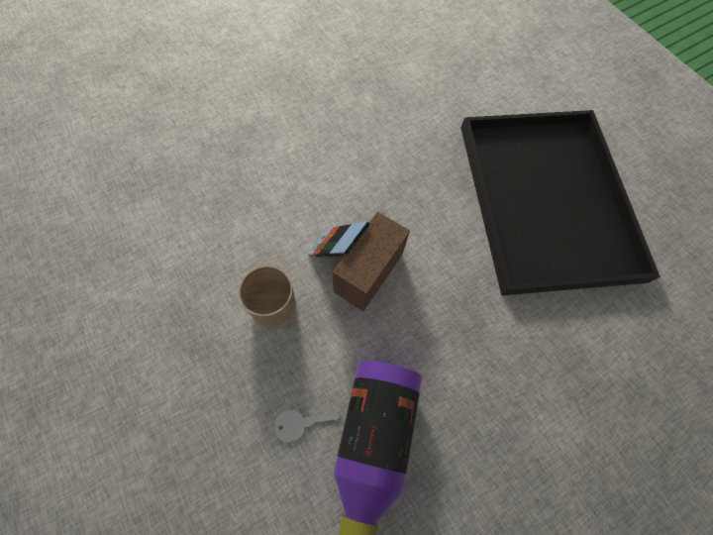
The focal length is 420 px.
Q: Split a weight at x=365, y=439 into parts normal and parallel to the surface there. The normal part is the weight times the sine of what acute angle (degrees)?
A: 70 deg.
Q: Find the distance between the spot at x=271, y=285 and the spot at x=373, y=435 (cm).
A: 18.3 centimetres.
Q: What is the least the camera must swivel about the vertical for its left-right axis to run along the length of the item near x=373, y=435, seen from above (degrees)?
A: 77 deg.
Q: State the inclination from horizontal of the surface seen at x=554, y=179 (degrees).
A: 0 deg.
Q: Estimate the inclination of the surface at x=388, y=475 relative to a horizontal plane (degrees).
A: 26 deg.
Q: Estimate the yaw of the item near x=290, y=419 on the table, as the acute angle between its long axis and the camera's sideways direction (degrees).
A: 11 deg.
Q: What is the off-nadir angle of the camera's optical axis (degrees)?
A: 23 deg.
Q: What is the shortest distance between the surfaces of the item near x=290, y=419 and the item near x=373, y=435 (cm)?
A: 1.5 centimetres.
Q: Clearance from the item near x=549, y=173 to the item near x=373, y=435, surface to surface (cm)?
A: 13.2 centimetres.
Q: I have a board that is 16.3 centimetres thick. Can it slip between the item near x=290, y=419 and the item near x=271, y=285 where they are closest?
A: Nope.
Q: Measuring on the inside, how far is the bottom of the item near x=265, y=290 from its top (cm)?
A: 5.1 centimetres.
